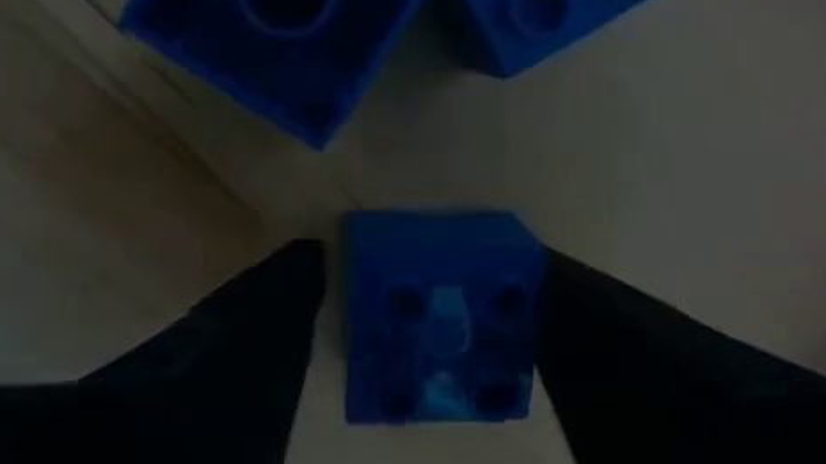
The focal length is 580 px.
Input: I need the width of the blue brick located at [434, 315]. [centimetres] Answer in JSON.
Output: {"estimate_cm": 3}
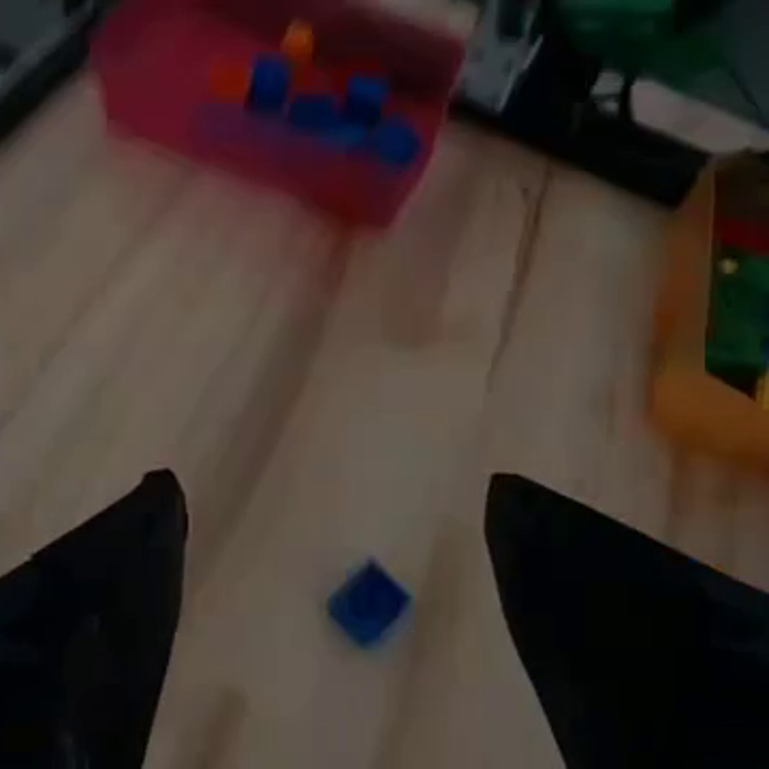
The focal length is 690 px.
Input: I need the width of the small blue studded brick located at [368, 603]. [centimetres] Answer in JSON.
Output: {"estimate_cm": 4}
